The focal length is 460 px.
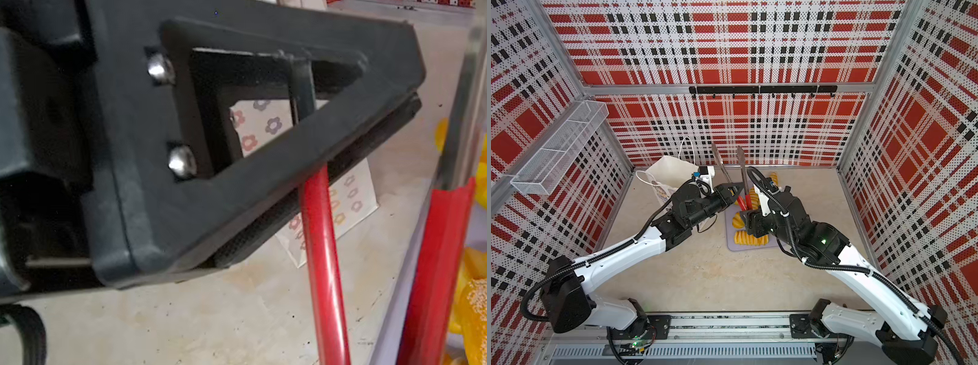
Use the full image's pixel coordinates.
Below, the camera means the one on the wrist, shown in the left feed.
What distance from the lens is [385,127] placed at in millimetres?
130

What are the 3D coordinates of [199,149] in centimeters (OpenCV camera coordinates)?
(-0.9, -0.7, 11.7)

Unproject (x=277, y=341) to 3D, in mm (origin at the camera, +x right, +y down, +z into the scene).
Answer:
(36, 151, 462)

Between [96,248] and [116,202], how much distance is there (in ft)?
0.034

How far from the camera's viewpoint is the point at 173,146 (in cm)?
11.1

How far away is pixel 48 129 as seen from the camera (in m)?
0.103

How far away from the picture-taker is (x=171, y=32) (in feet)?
0.392

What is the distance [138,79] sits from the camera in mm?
112

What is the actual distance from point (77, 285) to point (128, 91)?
4.3cm

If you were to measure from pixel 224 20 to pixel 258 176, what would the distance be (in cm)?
3.8

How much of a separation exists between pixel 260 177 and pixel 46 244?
0.046 metres

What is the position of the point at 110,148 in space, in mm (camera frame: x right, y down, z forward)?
(-28, -7, 111)

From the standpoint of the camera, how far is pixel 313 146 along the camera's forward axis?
113 millimetres

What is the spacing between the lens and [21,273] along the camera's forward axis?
0.318 feet

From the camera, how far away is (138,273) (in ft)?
0.351

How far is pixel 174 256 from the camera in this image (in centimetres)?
10.4

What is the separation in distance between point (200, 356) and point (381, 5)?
0.531 m
